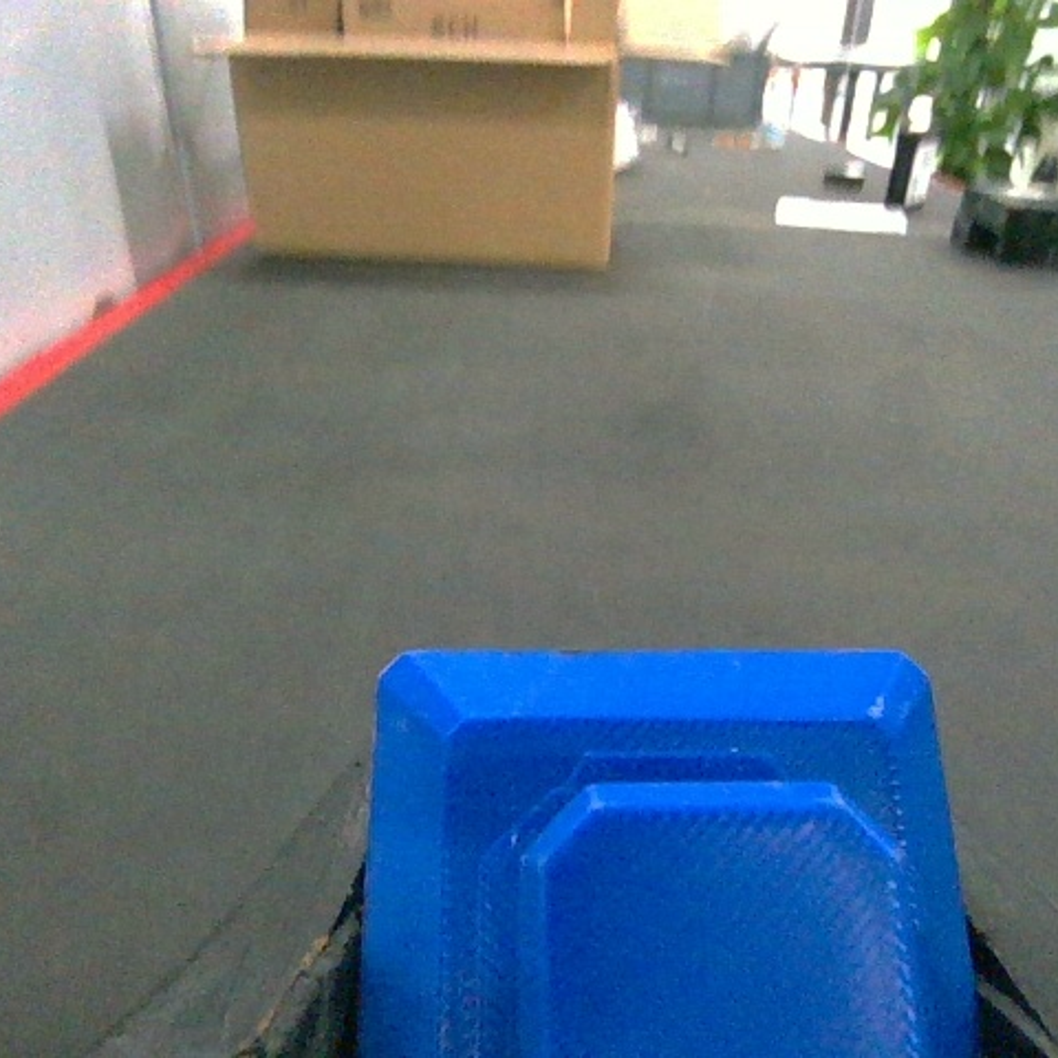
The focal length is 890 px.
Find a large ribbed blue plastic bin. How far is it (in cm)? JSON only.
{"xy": [642, 854], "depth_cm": 6.3}
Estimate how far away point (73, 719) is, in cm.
41.7
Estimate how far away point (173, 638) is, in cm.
46.9
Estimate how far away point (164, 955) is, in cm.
31.9
